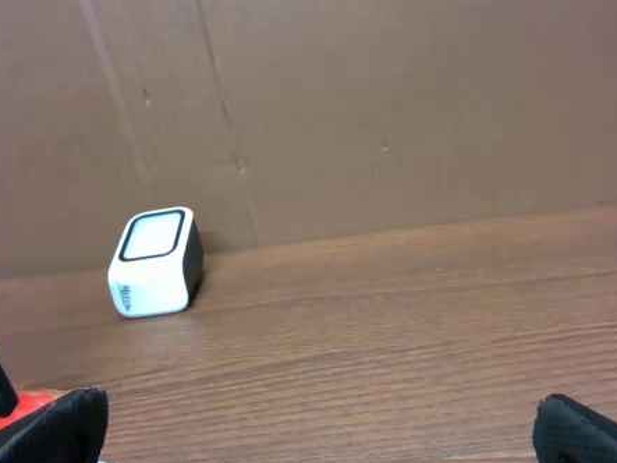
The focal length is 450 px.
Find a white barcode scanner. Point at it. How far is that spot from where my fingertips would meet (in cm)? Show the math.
Where the fingertips would meet: pixel (319, 415), depth ≈ 9.5 cm
White barcode scanner: pixel (155, 267), depth ≈ 50.6 cm
Ahead = object depth - fingertip depth = 50.6 - 9.5 = 41.1 cm
Right of the fingertips ≈ -18.5 cm
Down from the fingertips ≈ -1.5 cm
Total distance = √(ahead² + right² + down²) = √(41.1² + (-18.5)² + (-1.5)²) = 45.1 cm
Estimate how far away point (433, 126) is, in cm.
57.4
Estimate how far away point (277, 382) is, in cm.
38.6
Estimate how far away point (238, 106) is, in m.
0.581
